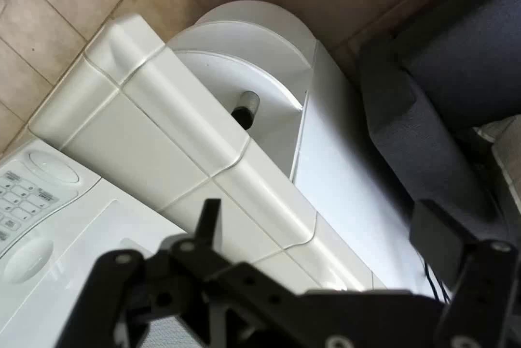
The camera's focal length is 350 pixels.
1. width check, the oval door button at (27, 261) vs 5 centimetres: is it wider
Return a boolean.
False
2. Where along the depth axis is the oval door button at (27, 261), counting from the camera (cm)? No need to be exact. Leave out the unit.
36
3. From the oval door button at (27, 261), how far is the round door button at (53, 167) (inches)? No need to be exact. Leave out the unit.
5
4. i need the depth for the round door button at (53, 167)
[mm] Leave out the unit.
445
